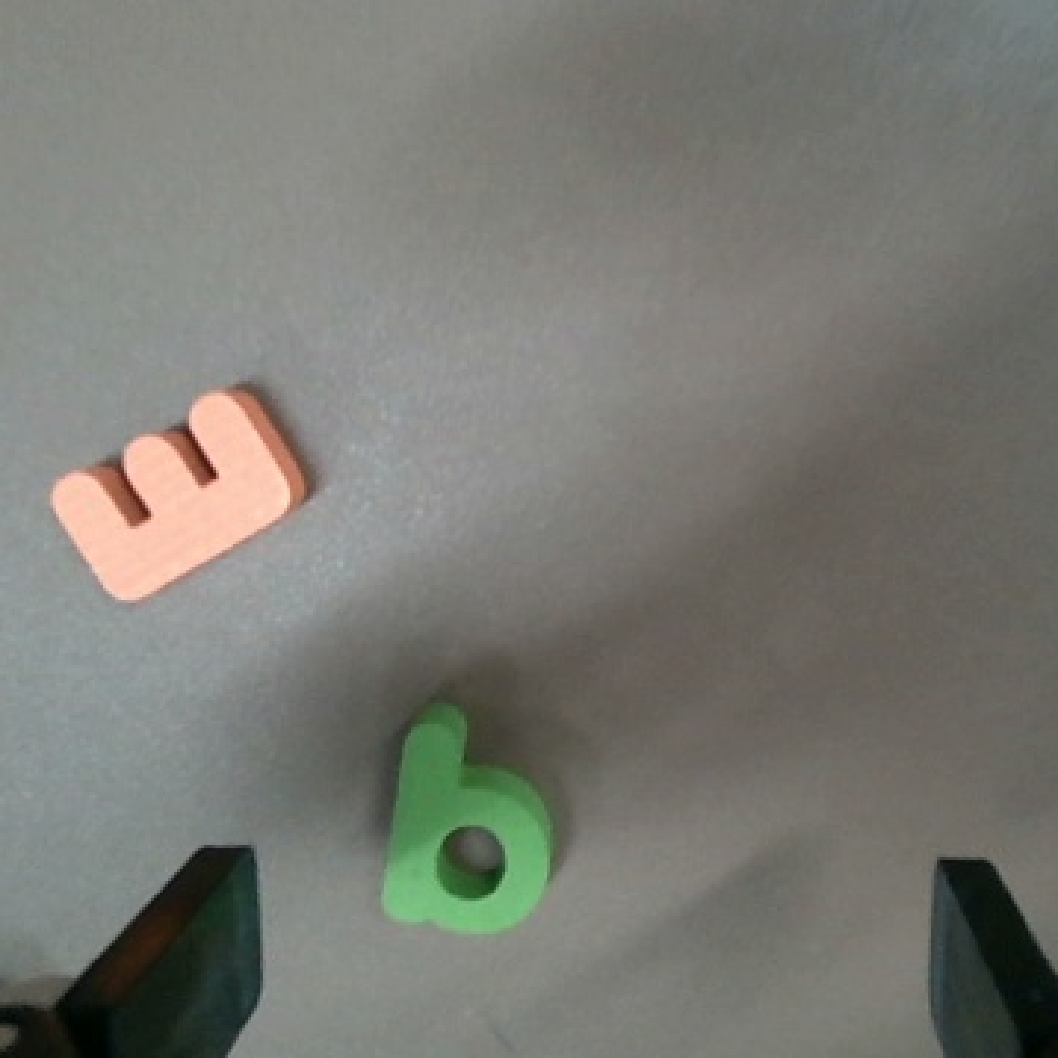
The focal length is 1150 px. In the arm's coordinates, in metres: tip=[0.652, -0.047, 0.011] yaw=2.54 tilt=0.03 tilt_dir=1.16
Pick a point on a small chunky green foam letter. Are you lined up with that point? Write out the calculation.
Small chunky green foam letter: at (444, 799)
Going straight down, the gripper lands at: (602, 860)
Offset right in the picture ≈ -0.023 m
Offset up in the picture ≈ 0.014 m
Picture right, in the arm's axes = (cos(yaw), sin(yaw)) = (cos(2.54), sin(2.54)) = (-0.824, 0.566)
Picture up, in the arm's axes = (-sin(yaw), cos(yaw)) = (-0.566, -0.824)
Move = offset right * picture right + offset up * picture up = -0.023 * (-0.824, 0.566) + 0.014 * (-0.566, -0.824) = (0.011, -0.025) m
Goal = tip + move = (0.652, -0.047) + (0.011, -0.025) = (0.663, -0.072) m
Length of the move = sqrt(0.011^2 + (-0.025)^2) = 0.027 m
Lined up (within 0.02 m)? 0.027 >= 0.02, so no
